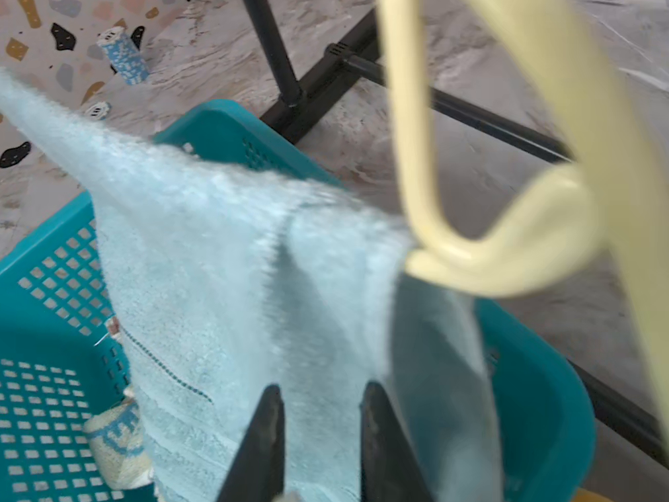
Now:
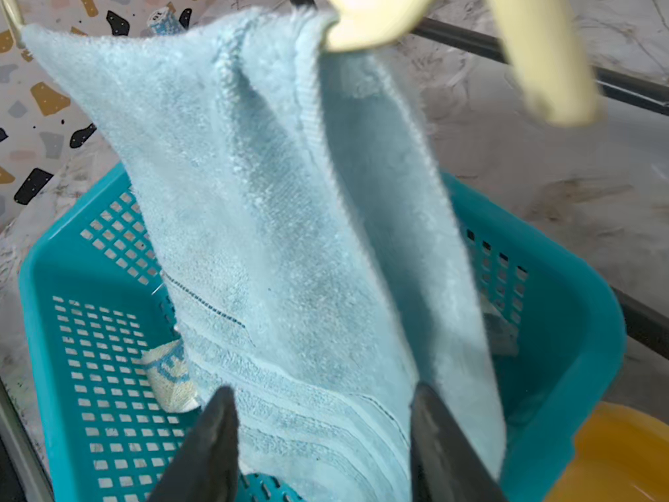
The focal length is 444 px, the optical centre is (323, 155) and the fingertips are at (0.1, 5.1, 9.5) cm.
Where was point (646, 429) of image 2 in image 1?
out of view
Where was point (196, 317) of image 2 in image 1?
[157, 386]
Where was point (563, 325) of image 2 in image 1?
[537, 414]
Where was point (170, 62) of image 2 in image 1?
[188, 199]
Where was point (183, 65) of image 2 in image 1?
[207, 210]
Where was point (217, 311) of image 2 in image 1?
[183, 382]
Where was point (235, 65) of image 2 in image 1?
[280, 243]
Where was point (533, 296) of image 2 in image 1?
[505, 378]
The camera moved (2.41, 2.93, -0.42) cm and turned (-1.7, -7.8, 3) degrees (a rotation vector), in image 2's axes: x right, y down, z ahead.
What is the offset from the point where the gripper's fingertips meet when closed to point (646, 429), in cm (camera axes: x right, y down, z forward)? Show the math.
Match in image 1: out of view, so can't triangulate
Estimated depth ≈ 19.0 cm
Right of the camera ≈ 13.8 cm
Down from the camera ≈ 11.0 cm
Offset = (right, down, depth) - fingertips = (13.8, 11.0, 19.0) - (0.1, 5.1, 9.5) = (13.7, 5.9, 9.5) cm
Would closing now pinch that exact spot? no
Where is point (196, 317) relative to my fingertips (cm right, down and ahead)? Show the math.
Match in image 1: (157, 386)
Lens distortion: small
With the camera's turn undone = (157, 386) rotated by (1.7, 7.8, -3) degrees = (236, 368)
Disparity in y = 368 - 317 = 51 px
Pixels from centre = 368 - 155 = 213 px
Depth = (focal length · move down - pixels from centre · move ahead) / disparity = (444 · 2.93 - 213 · (-0.42)) / 51 = (1300.92 - (-89.46)) / 51 = 1390.38 / 51 = 27.3 cm
Right of the camera ≈ -7.9 cm
Down from the camera ≈ 9.3 cm
Offset = (right, down, depth) - fingertips = (-7.9, 9.3, 27.3) - (0.1, 5.1, 9.5) = (-8.0, 4.2, 17.8) cm
Would closing now pinch that exact spot? no
